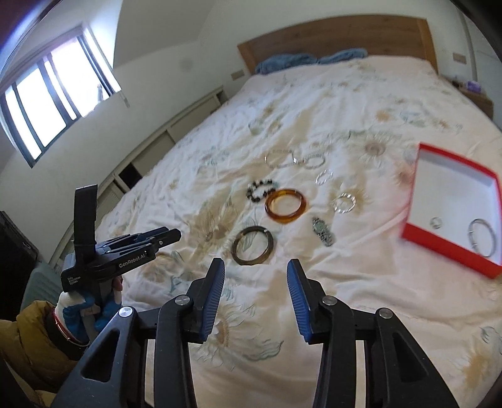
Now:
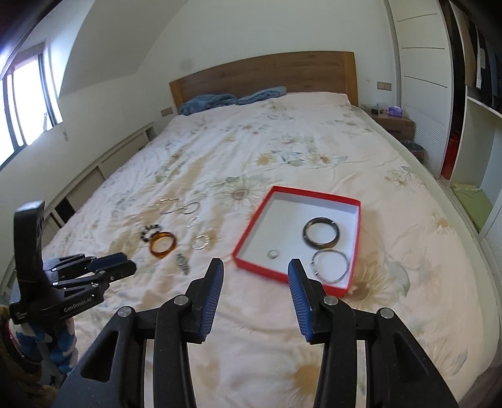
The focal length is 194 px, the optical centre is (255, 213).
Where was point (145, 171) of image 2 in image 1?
[231, 127]
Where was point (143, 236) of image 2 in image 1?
[251, 194]
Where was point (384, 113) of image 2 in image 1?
[464, 87]
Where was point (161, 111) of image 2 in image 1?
[231, 74]
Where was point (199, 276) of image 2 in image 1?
[353, 250]
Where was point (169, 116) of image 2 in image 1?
[242, 79]
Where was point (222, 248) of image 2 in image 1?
[375, 212]
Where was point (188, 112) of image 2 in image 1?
[266, 71]
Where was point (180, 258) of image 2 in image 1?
[318, 224]
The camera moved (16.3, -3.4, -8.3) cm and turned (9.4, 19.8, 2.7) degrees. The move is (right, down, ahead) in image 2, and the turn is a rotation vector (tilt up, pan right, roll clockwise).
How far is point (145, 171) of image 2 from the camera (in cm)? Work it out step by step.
Same point in image 1: (231, 127)
Lens distortion: too large to triangulate
Depth by eye ≈ 86.7 cm
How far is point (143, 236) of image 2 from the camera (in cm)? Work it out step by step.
Same point in image 1: (251, 194)
Lens distortion: too large to triangulate
Depth by eye ≈ 48.1 cm
